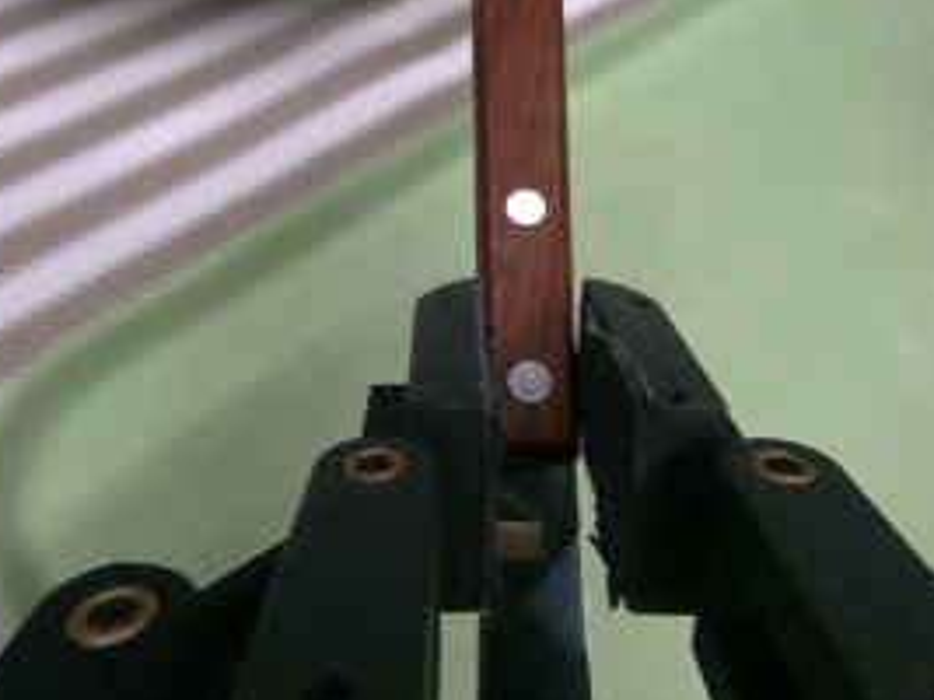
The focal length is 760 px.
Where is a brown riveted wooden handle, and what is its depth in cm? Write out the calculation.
Pixel: (522, 253)
Edges: (475, 193), (566, 191)
Size in pixels = √((566 - 475)² + (193 - 191)²) = 91 px
Real size ≈ 1.2 cm
Distance = focal length × real size / size in pixels = 760 × 1.2 / 91 = 10.0 cm
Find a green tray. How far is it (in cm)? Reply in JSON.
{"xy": [890, 173], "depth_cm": 23.9}
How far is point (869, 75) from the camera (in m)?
0.262
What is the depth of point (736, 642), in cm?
6.9
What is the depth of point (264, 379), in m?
0.168
